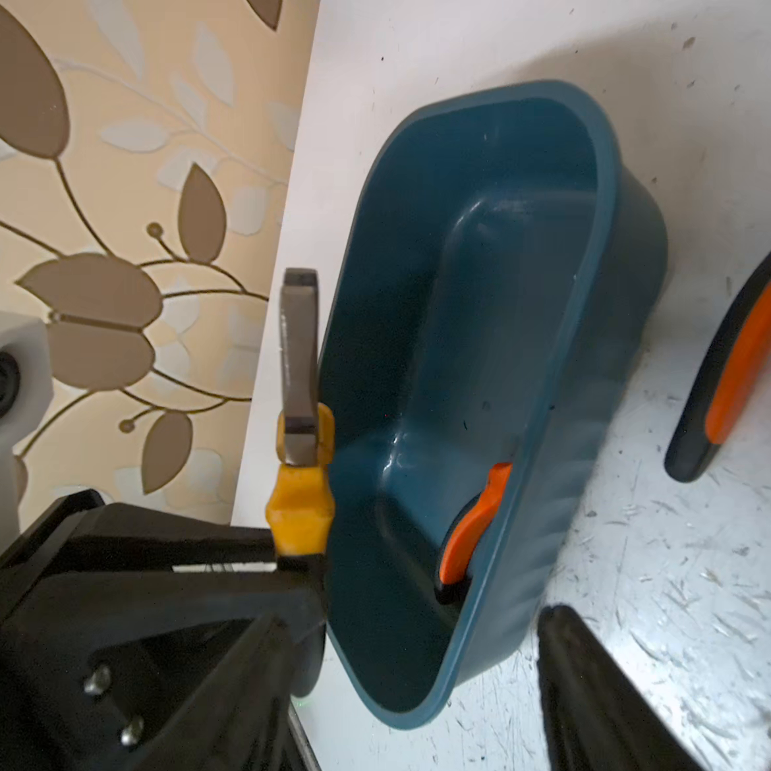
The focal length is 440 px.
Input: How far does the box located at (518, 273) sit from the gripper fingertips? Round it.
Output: 18 cm
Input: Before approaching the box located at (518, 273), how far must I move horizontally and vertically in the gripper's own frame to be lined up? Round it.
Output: right: 6 cm, then up: 4 cm
